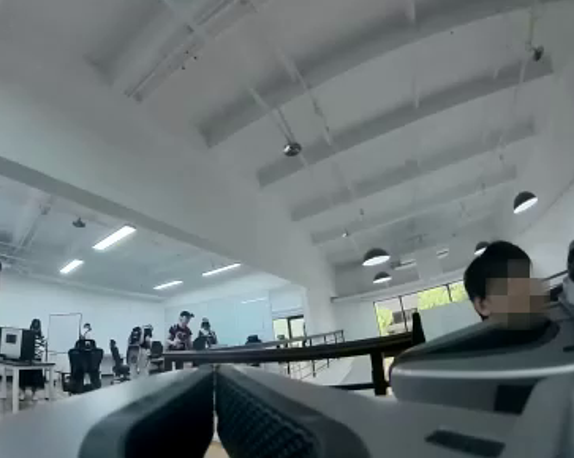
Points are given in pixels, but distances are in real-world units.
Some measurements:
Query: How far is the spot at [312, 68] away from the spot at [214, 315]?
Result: about 15.0 feet
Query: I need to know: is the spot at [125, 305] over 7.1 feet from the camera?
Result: yes
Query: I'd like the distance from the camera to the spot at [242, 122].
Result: about 9.0 feet
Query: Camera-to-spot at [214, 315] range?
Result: about 15.3 feet
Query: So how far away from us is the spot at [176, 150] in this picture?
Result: about 7.6 feet
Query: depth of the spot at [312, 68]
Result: about 8.0 feet
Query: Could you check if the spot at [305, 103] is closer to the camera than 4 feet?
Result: no
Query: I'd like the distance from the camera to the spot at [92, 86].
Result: about 4.8 feet
